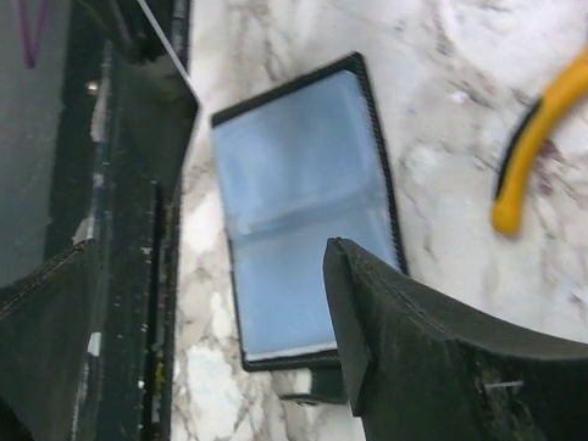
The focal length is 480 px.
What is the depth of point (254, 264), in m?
0.275
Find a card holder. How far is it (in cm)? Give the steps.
Location: (300, 150)
Opposite edges: (293, 80), (331, 363)
Size in the image = sqrt((331 - 293)**2 + (363 - 80)**2) = 286 px
True size ~ 15.9 cm
Distance = focal length * true size / size in the image = 480 * 15.9 / 286 = 26.7 cm
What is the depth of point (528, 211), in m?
0.203
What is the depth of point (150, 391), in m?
0.317
